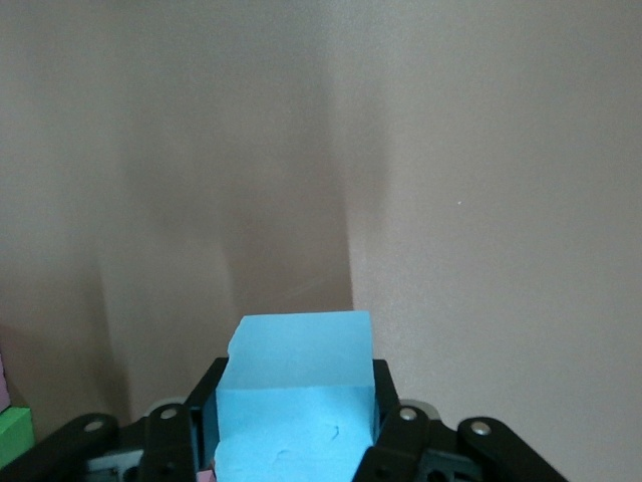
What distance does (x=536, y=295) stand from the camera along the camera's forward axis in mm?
231

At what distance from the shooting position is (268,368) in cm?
14.0

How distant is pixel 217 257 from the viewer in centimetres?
22.9

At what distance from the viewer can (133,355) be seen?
0.800 feet

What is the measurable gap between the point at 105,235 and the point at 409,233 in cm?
17.8

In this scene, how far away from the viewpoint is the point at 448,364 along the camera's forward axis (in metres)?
0.24

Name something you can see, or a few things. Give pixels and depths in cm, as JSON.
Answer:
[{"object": "light blue cube", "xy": [297, 387], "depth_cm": 12.9}]

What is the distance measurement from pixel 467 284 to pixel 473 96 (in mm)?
105

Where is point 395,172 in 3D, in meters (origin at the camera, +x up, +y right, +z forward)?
(0.041, 0.040, 0.216)

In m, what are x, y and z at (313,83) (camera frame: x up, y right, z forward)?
(0.086, -0.006, 0.206)

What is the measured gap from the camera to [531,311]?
233 millimetres

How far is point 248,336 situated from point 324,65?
0.467ft

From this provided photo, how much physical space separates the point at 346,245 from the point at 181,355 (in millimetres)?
125

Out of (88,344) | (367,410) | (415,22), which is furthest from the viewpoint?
(88,344)

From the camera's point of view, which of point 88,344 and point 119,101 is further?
point 88,344

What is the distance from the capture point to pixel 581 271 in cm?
22.7

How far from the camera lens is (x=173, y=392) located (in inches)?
9.78

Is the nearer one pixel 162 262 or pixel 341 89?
pixel 341 89
